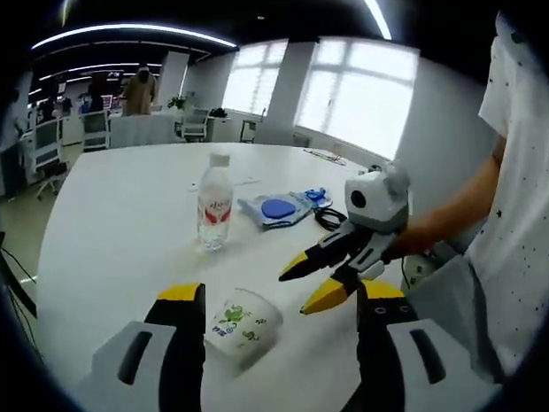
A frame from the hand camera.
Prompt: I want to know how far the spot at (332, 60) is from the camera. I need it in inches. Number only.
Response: 86.1

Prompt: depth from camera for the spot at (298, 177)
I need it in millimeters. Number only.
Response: 851

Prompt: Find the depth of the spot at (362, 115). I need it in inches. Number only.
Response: 85.0

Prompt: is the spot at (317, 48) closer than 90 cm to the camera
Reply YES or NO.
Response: NO.

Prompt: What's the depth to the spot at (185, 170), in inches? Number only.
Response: 24.5

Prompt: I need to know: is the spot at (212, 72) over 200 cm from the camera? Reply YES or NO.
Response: YES.

